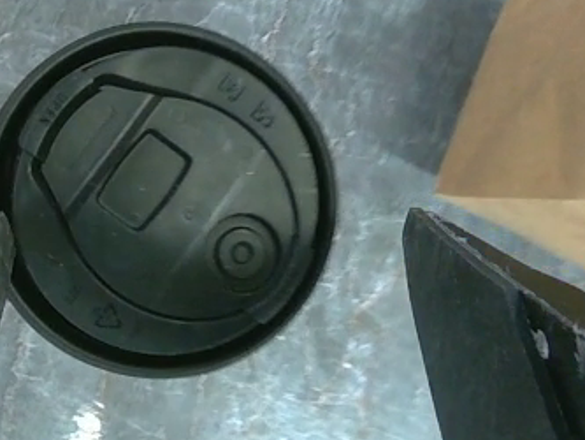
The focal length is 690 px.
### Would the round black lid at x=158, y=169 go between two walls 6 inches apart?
Yes.

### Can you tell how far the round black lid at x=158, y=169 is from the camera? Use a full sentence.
In this image, the depth of the round black lid at x=158, y=169 is roughly 6.3 inches.

